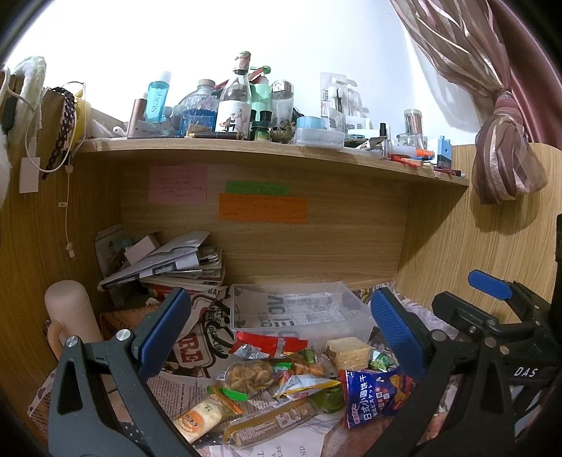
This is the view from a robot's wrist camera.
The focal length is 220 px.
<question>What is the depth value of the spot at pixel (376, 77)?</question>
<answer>~18.7in.</answer>
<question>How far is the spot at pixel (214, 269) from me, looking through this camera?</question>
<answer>~15.6in.</answer>
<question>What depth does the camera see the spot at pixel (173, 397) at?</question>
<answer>~7.8in.</answer>
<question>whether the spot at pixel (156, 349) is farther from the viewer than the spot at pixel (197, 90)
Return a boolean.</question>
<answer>False</answer>
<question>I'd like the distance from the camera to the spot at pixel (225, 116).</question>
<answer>~10.6in.</answer>
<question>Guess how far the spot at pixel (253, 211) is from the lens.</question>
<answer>~19.2in.</answer>
